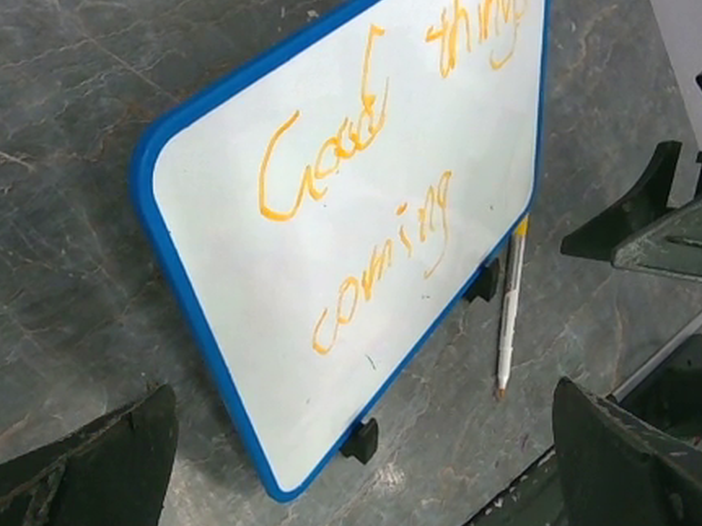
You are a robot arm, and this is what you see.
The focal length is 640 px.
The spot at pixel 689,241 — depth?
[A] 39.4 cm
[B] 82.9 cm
[A] 39.4 cm
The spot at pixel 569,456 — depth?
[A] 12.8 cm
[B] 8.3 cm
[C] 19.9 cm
[A] 12.8 cm
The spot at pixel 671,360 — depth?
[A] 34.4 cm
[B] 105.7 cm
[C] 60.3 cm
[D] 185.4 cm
[C] 60.3 cm
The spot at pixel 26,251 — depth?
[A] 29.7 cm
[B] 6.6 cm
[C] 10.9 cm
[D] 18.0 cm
[A] 29.7 cm
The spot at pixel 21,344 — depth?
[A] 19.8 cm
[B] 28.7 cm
[B] 28.7 cm
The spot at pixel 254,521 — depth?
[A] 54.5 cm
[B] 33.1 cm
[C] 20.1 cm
[B] 33.1 cm
